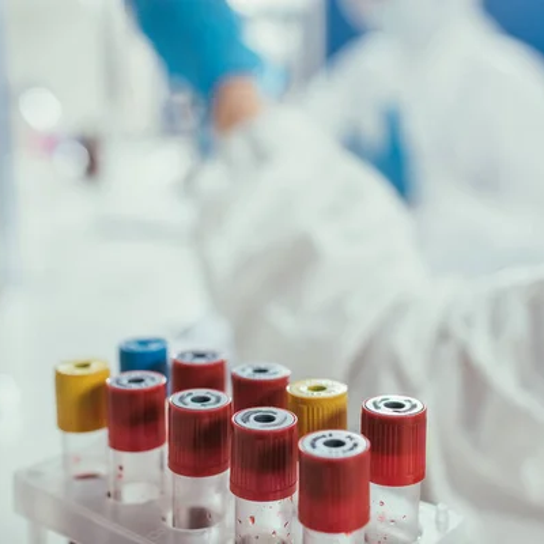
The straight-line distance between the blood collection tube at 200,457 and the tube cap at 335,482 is 0.04 metres.
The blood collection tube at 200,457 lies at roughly 0.30 metres from the camera.
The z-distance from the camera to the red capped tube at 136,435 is 0.31 metres.
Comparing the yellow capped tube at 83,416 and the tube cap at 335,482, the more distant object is the yellow capped tube.
